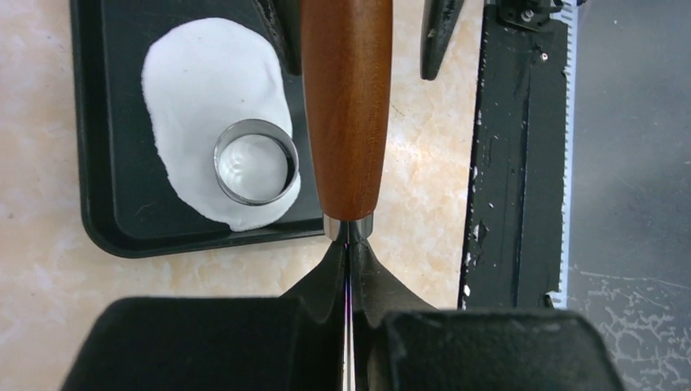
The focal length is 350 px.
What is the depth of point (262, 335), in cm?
3.3
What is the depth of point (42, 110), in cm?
28.8
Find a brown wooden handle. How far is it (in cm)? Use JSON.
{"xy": [346, 32], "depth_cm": 8.9}
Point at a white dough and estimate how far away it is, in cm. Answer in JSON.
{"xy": [212, 83], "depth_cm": 31.7}
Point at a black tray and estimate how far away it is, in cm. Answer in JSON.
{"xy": [140, 223], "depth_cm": 29.6}
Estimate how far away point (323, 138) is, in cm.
10.7
